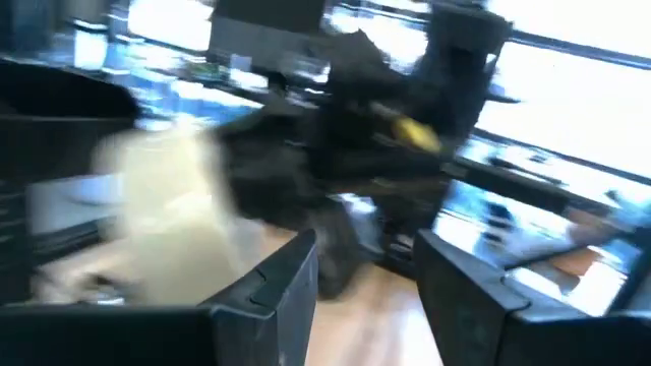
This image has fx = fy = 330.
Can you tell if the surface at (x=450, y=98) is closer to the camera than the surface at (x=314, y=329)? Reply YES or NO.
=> YES
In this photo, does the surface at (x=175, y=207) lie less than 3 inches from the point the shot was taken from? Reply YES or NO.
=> NO
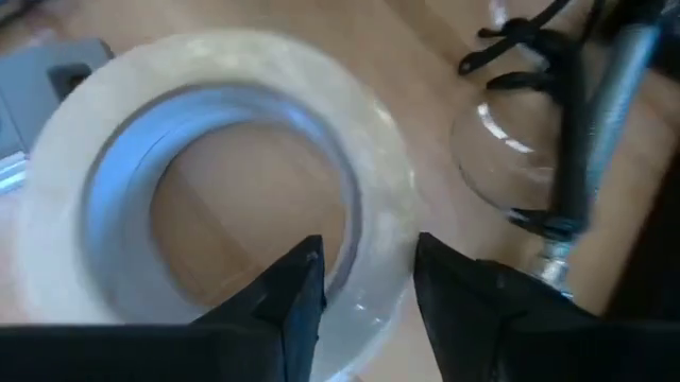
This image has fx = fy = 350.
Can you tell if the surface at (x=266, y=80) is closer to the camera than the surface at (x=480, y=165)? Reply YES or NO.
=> YES
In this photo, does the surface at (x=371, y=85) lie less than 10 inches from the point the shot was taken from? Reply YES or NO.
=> YES
